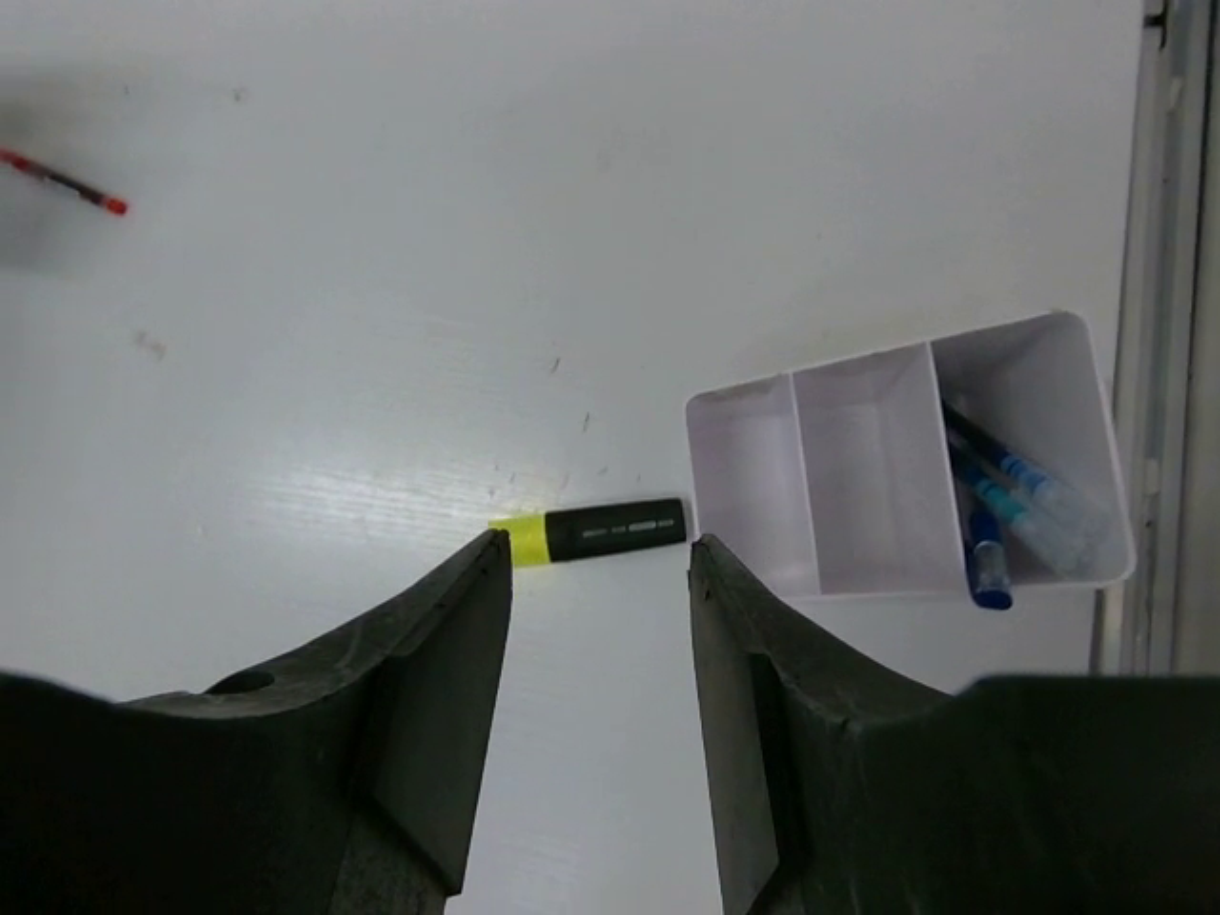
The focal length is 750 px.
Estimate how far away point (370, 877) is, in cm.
7.5
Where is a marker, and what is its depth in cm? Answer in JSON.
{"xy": [35, 170], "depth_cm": 48.5}
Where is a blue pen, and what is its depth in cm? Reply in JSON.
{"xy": [1043, 490], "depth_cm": 27.5}
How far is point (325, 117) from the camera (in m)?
0.460
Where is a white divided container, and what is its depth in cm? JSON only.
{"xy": [824, 477], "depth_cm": 38.6}
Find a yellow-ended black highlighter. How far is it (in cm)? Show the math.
Location: (565, 534)
Endpoints: (585, 509), (591, 556)
Size in the image = sqrt((591 - 585)^2 + (556 - 509)^2) = 47 px
Real size ≈ 2.5 cm
Distance = focal length * real size / size in the image = 750 * 2.5 / 47 = 39.9 cm
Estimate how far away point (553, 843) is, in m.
0.392
